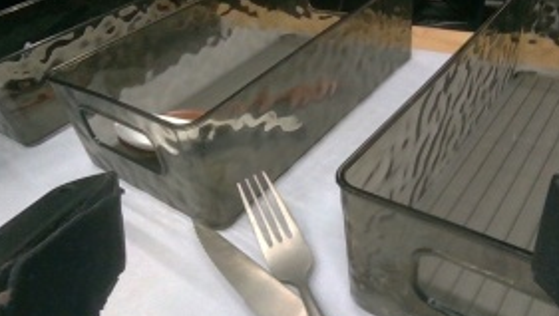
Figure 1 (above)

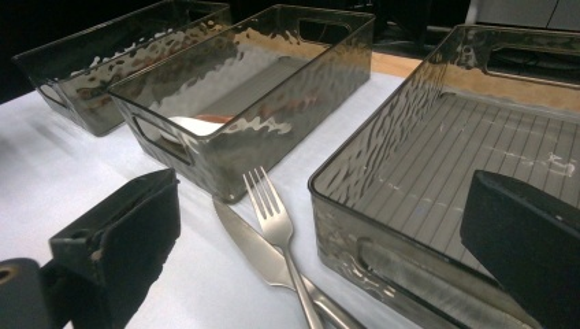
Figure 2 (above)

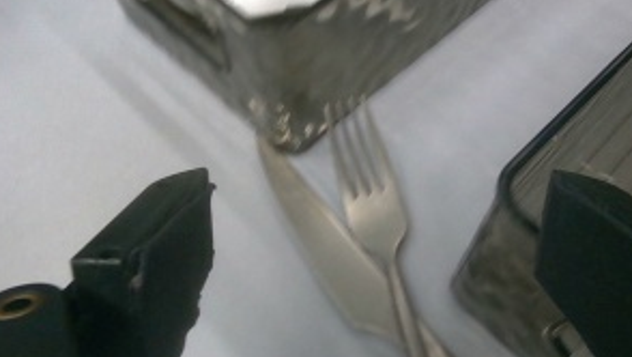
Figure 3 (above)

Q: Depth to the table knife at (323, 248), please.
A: Roughly 0.189 metres.
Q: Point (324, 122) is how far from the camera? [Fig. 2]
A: About 0.327 metres.
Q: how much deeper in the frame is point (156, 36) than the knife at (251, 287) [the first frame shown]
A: Roughly 0.137 metres farther from the camera.
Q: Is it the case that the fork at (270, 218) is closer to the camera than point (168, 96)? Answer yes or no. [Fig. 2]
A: Yes.
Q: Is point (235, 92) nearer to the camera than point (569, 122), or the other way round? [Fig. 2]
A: Point (569, 122) sits closer.
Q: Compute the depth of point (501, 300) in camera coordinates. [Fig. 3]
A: About 0.144 metres.
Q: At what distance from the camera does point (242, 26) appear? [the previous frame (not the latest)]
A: I'd estimate 0.379 metres.
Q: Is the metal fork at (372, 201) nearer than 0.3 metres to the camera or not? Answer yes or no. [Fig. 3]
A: Yes.
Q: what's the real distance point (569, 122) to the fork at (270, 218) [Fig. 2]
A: My estimate is 0.292 metres.
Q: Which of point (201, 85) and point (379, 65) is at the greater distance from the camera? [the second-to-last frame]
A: Point (379, 65) is the farther one.
